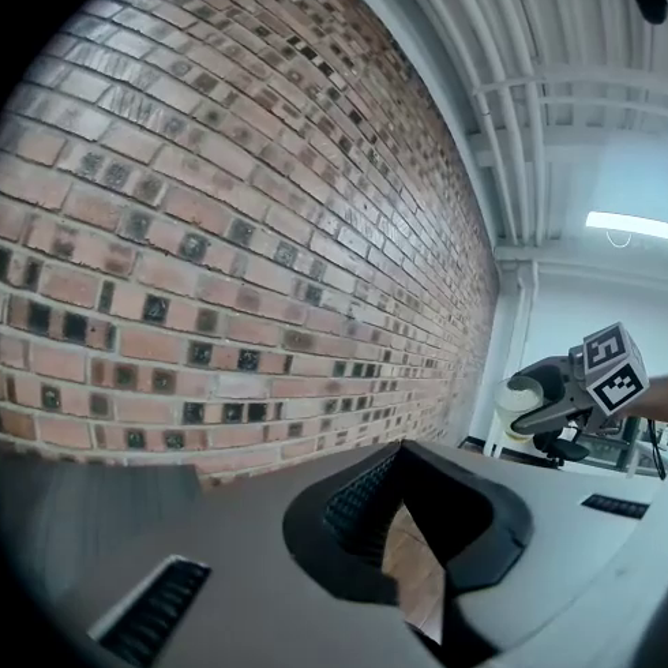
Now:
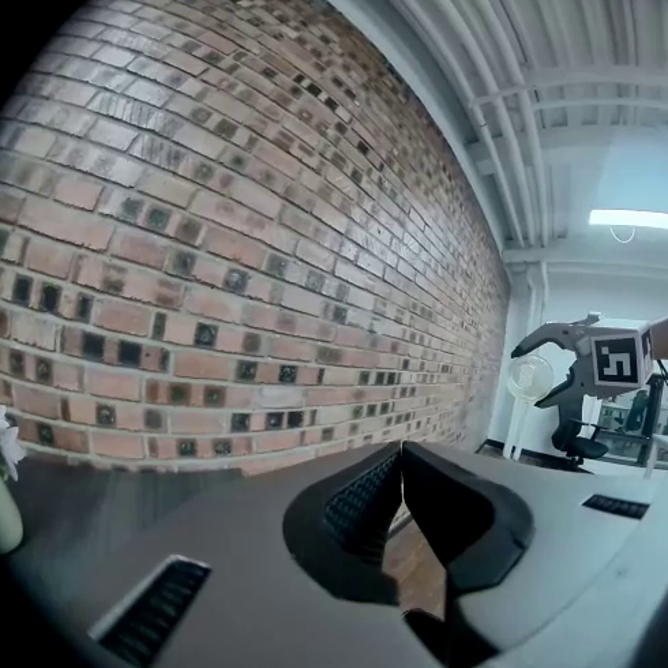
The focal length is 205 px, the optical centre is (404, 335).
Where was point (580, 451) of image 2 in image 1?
[560, 453]
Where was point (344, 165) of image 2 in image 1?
[332, 131]
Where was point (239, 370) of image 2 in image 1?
[191, 352]
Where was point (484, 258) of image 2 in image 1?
[476, 252]
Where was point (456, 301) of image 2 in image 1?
[444, 293]
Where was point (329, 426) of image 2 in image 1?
[297, 420]
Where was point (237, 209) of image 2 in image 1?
[204, 167]
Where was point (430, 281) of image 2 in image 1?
[418, 268]
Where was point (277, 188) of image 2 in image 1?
[252, 148]
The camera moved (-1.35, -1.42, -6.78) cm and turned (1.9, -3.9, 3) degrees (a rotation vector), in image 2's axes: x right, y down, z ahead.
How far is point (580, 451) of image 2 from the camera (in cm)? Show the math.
In image 1: (560, 453)
Lens distortion: too large to triangulate
Estimated depth ≈ 166.9 cm
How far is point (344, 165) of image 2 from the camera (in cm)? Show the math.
In image 1: (332, 131)
Lens distortion: too large to triangulate
Estimated depth ≈ 48.9 cm
